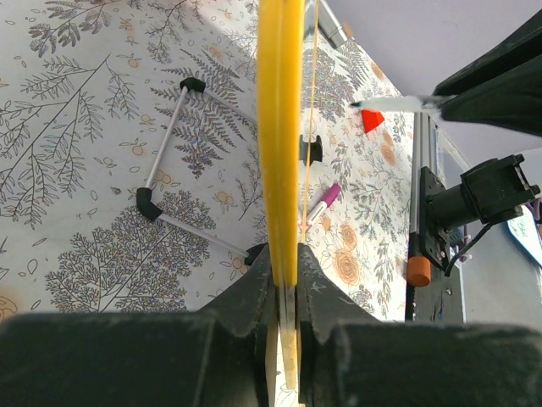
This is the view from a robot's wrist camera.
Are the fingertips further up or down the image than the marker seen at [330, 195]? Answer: Down.
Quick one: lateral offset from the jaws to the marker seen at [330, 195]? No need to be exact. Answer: Right: 5cm.
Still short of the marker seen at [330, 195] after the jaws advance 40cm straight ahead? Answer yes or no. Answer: No.
